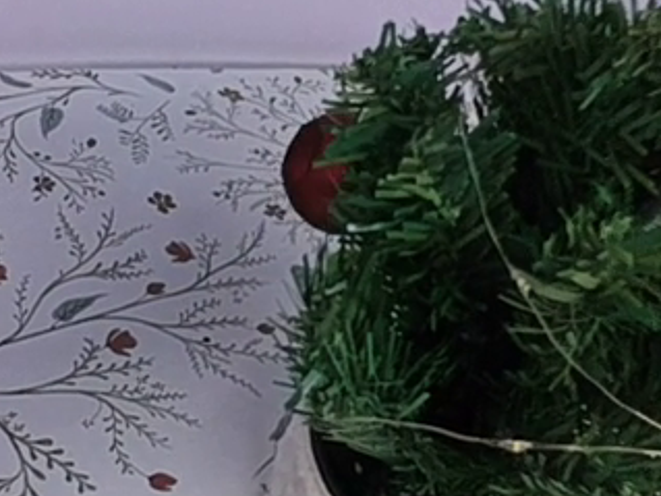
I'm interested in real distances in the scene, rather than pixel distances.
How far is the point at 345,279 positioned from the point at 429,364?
0.030 meters

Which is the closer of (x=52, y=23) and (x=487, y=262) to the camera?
(x=487, y=262)

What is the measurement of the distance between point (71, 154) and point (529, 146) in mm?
317

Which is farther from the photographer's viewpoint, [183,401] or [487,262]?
[183,401]

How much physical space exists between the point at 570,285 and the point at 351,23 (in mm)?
541

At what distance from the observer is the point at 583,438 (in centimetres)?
15.1

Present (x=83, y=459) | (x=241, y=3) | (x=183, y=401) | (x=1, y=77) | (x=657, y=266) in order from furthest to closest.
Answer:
(x=241, y=3), (x=1, y=77), (x=183, y=401), (x=83, y=459), (x=657, y=266)

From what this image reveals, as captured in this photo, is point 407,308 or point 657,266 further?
point 407,308

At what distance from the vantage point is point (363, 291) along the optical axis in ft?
0.539

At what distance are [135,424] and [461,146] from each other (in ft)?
0.686

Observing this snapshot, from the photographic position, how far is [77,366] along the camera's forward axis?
307 mm

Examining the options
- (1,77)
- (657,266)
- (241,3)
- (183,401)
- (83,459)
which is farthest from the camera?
(241,3)

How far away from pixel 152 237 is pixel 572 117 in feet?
0.915

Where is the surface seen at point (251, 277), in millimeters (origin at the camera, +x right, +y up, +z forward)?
(-44, -16, 394)

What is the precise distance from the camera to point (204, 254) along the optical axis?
15.43 inches

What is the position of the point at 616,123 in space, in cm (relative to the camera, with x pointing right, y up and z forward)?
(6.2, 2.6, 14.2)

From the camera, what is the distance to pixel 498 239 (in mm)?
155

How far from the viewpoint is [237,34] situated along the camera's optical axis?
22.23 inches

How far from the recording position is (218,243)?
1.319 feet

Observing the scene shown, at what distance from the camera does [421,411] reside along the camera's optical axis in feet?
0.554

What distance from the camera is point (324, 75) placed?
1.985ft

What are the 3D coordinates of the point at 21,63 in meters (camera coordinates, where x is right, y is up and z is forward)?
(-0.221, 0.133, 0.463)
